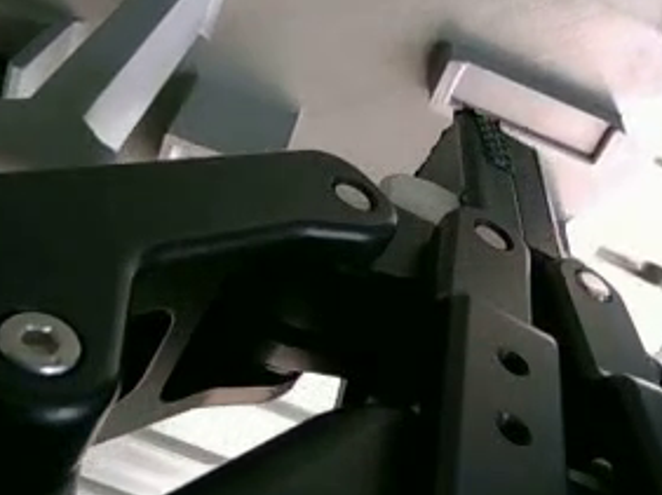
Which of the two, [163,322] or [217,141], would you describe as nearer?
[163,322]

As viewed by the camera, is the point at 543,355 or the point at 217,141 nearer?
the point at 543,355

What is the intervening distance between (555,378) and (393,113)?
0.197 metres

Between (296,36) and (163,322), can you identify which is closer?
(163,322)

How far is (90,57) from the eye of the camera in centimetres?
18.2

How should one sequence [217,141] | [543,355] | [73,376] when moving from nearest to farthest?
1. [73,376]
2. [543,355]
3. [217,141]

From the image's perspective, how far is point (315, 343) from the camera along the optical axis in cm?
11.8

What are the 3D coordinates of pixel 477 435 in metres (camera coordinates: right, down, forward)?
(0.013, 0.017, 0.082)

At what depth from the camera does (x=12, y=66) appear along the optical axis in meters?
0.249

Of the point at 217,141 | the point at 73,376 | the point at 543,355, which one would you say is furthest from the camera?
the point at 217,141

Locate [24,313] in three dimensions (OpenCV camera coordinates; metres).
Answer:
(-0.025, 0.005, 0.080)

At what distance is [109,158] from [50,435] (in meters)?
0.089

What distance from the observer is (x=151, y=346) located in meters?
0.102

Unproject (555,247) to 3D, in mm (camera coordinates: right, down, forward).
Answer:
(33, 0, 134)

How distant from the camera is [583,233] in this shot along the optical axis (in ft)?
0.993

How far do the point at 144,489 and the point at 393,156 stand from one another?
0.197 m

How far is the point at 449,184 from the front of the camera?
148 millimetres

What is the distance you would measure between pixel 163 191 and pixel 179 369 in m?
0.022

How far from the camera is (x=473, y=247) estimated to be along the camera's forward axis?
118 mm

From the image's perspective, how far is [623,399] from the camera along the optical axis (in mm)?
98

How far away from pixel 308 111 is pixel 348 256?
180 millimetres

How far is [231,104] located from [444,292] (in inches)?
7.24

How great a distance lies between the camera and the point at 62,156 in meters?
0.152
